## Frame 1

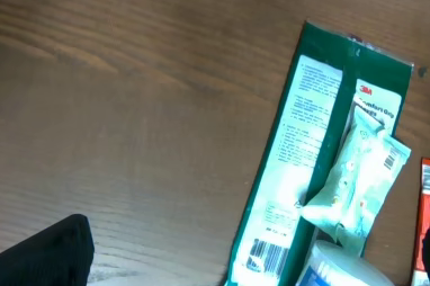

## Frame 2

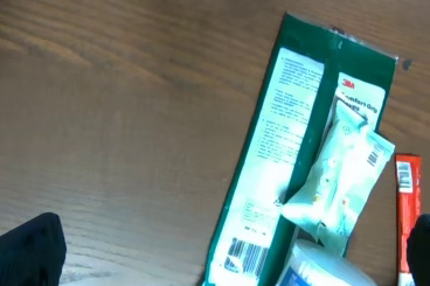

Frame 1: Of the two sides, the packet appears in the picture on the right.
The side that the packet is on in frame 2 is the right.
